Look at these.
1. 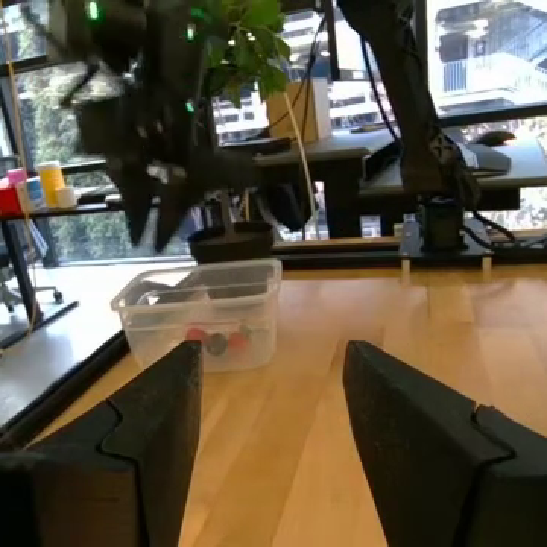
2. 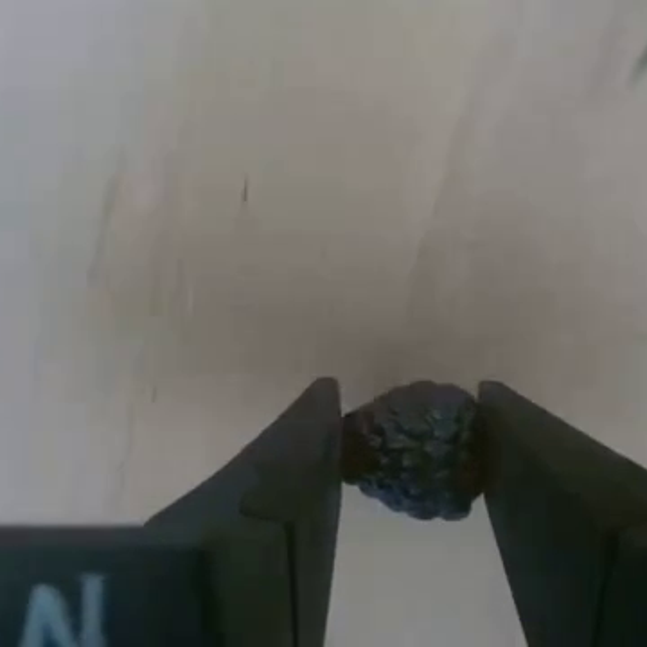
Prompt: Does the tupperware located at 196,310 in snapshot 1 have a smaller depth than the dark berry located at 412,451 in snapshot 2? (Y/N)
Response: N

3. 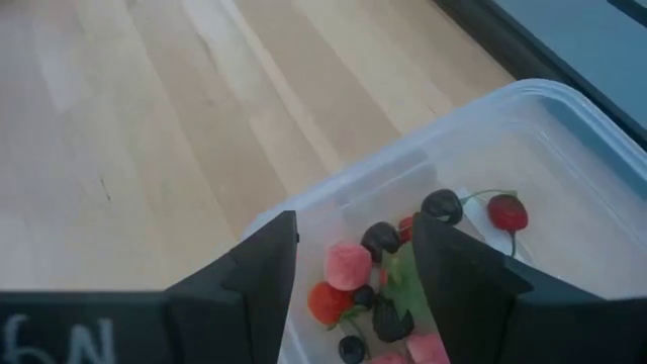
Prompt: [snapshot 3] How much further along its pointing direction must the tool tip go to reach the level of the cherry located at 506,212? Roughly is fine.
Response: about 3 inches

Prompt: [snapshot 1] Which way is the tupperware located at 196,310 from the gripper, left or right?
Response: left

